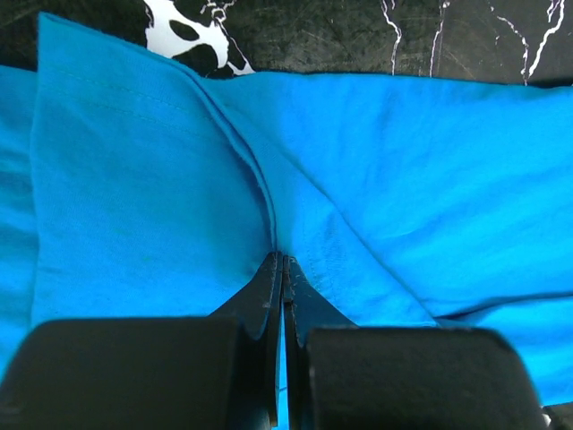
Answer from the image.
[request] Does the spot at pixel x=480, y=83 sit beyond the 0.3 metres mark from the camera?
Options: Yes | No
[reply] No
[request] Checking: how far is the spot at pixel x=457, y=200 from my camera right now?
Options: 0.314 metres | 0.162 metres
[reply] 0.162 metres
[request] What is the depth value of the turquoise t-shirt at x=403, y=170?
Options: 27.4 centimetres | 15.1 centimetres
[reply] 15.1 centimetres
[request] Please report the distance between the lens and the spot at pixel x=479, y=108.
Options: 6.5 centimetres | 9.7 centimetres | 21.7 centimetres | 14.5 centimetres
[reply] 14.5 centimetres
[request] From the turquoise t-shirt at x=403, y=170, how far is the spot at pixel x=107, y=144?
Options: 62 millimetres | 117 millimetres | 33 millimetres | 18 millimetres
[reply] 117 millimetres
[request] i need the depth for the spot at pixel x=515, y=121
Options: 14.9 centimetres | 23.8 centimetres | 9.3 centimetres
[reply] 14.9 centimetres
